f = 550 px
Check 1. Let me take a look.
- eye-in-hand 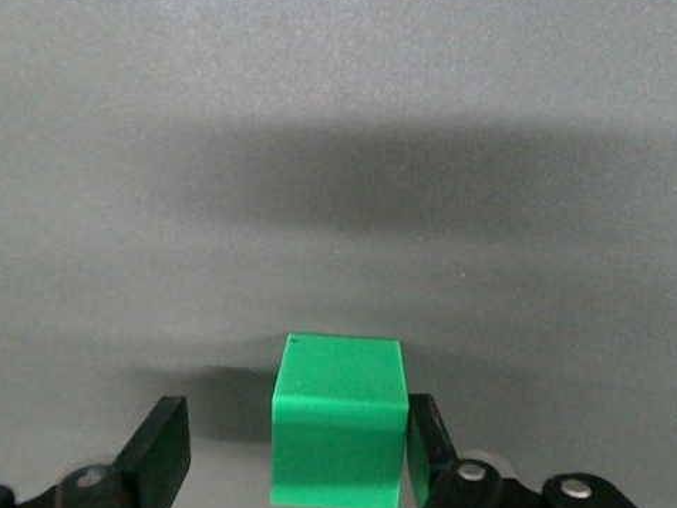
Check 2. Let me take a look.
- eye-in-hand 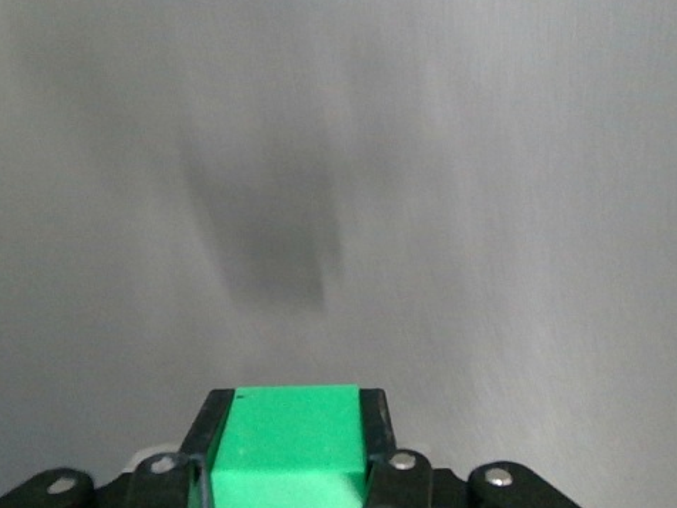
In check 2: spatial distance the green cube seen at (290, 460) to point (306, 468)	5 mm.
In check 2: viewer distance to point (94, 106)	201 mm.
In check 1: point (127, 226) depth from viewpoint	158 mm.
